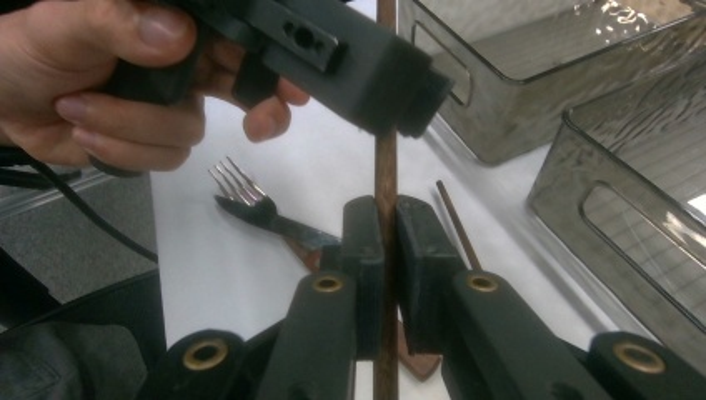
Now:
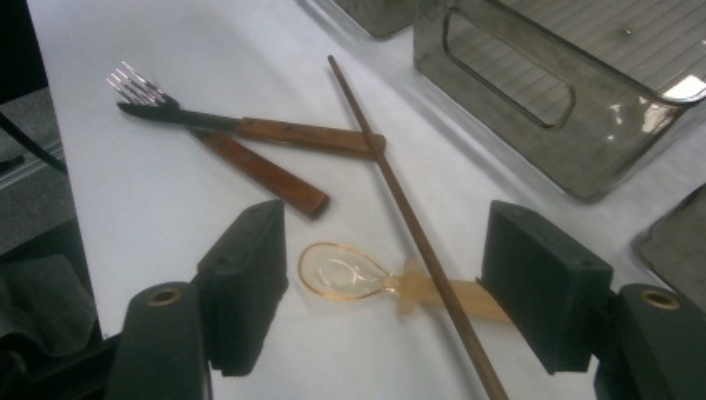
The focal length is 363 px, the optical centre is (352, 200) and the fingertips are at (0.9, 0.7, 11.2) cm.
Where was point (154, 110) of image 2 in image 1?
[251, 211]
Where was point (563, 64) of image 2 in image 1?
out of view
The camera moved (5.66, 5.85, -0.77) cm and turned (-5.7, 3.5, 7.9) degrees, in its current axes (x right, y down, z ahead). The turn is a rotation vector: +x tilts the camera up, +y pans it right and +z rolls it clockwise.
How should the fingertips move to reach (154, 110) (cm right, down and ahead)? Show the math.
In image 1: (251, 211)
Lens distortion: small
Corrected for the turn = (251, 211) rotated by (5.7, -3.5, -7.9) degrees = (227, 190)
Disparity in y = 190 − 110 = 80 px
Pixels from centre = 190 − 200 = -10 px
Depth = (focal length × move down − pixels from centre × move ahead) / disparity = (363 × 5.85 − (-10) × (-0.77)) / 80 = (2123.55 − 7.7) / 80 = 2115.85 / 80 = 26.4 cm
Right of the camera ≈ -14.6 cm
Down from the camera ≈ -6.6 cm
Offset = (right, down, depth) − fingertips = (-14.6, -6.6, 26.4) − (0.9, 0.7, 11.2) = (-15.5, -7.3, 15.2) cm
Is that point where the fingertips would close? no
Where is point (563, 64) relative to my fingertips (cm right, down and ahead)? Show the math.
In image 1: out of view, so can't triangulate
Depth by eye ≈ 15.2 cm
Right of the camera = (x − centre x) × depth / focal length = (563 − 352) × 15.2 / 363 = 8.8 cm
Down from the camera = (y − centre y) × depth / focal length = (64 − 200) × 15.2 / 363 = -5.7 cm
Offset = (right, down, depth) − fingertips = (8.8, -5.7, 15.2) − (0.9, 0.7, 11.2) = (7.9, -6.4, 4.0) cm
Is that point where the fingertips would close? no
